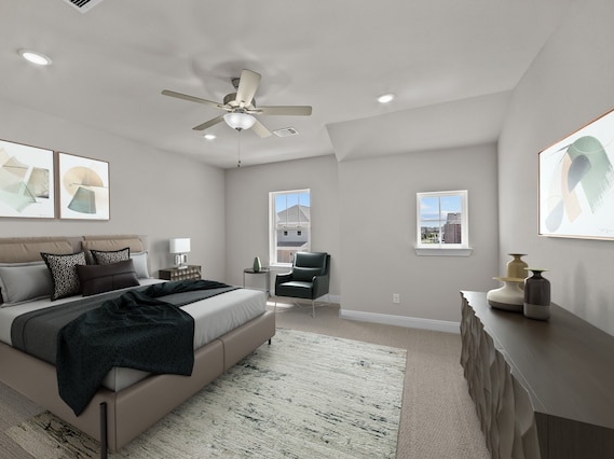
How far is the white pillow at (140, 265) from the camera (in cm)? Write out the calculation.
Endpoints: (138, 252), (141, 279)
Actual size ≈ 36.1 cm
Apparent size = sqrt((141 - 138)^2 + (279 - 252)^2) = 27 px
Focal length ≈ 280 px
Distance from the camera = focal length * actual size / apparent size = 280 * 36.1 / 27 = 374.4 cm
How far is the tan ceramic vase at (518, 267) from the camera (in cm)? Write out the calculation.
Endpoints: (517, 252), (517, 278)
Actual size ≈ 17.9 cm
Apparent size = 278 - 252 = 26 px
Distance from the camera = focal length * actual size / apparent size = 280 * 17.9 / 26 = 192.8 cm
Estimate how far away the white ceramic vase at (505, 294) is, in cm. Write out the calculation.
Endpoints: (486, 295), (524, 295)
Actual size ≈ 24.6 cm
Apparent size = 524 - 486 = 38 px
Distance from the camera = focal length * actual size / apparent size = 280 * 24.6 / 38 = 181.3 cm
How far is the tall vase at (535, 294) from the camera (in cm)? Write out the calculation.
Endpoints: (538, 268), (536, 319)
Actual size ≈ 29.2 cm
Apparent size = sqrt((538 - 536)^2 + (319 - 268)^2) = 51 px
Distance from the camera = focal length * actual size / apparent size = 280 * 29.2 / 51 = 160.3 cm
